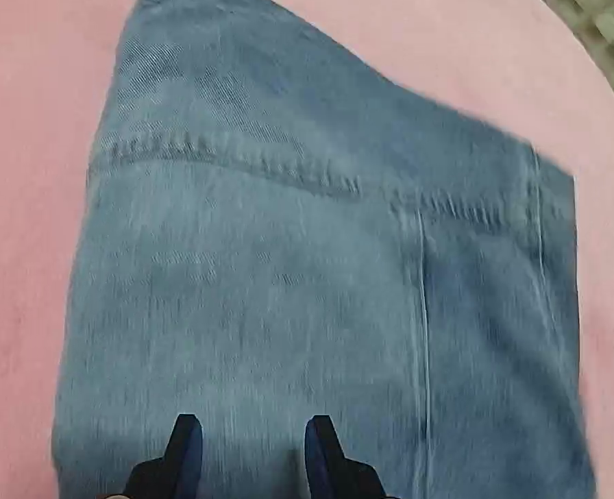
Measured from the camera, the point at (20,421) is 135 mm away.
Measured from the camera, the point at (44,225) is 175 mm away.
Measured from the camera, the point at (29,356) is 148 mm away.
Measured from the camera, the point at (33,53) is 225 mm away.
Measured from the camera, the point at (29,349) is 150 mm away.
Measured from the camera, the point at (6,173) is 181 mm away.
